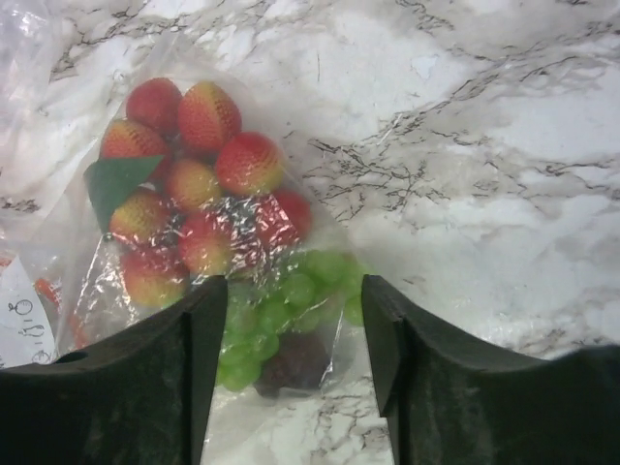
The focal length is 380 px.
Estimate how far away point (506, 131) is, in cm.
22.4
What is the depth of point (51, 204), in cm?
33.0
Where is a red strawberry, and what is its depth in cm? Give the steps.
Position in the image: (248, 165)
Opposite edges: (215, 167), (281, 159)
Size in pixels = √((281 − 215)² + (167 − 159)²) = 66 px
Real size ≈ 3.8 cm
Distance from the camera = focal length × real size ÷ size in pixels = 380 × 3.8 ÷ 66 = 21.9 cm
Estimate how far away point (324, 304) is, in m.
0.233
